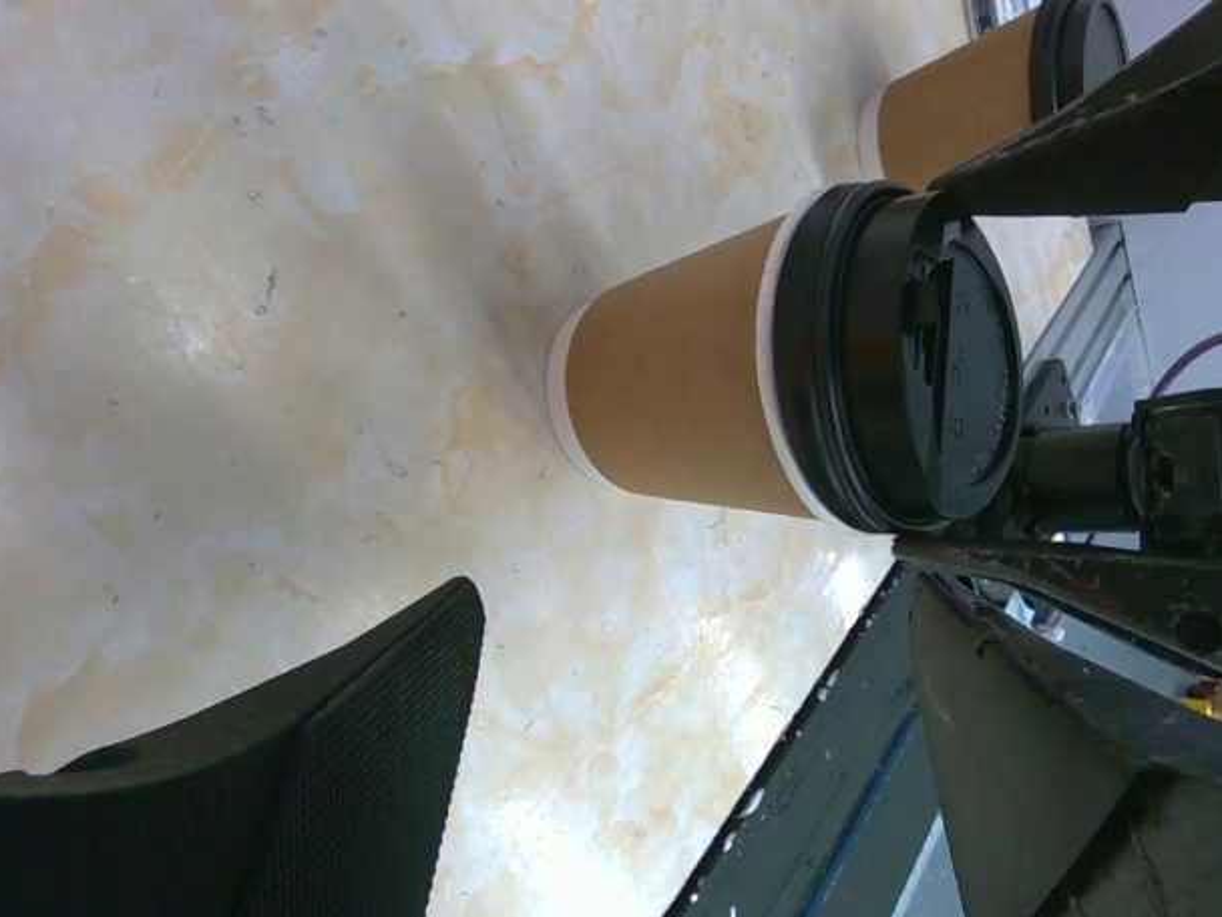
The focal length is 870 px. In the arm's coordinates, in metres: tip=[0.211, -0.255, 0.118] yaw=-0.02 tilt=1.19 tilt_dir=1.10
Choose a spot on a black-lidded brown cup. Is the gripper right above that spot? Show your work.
Black-lidded brown cup: at (674, 393)
Going straight down, the gripper lands at: (386, 590)
Offset right in the image: about 0.042 m
Offset up in the image: about 0.049 m
Image right, in the arm's axes = (cos(yaw), sin(yaw)) = (cos(-0.02), sin(-0.02)) = (1.000, -0.020)
Image up, in the arm's axes = (-sin(yaw), cos(yaw)) = (0.020, 1.000)
Move = offset right * image right + offset up * image up = 0.042 * (1.000, -0.020) + 0.049 * (0.020, 1.000) = (0.043, 0.048) m
New position = tip + move = (0.211, -0.255) + (0.043, 0.048) = (0.254, -0.207) m
Length of the move = sqrt(0.043^2 + 0.048^2) = 0.064 m
Lined up (within 0.02 m)? 0.064 >= 0.02, so no
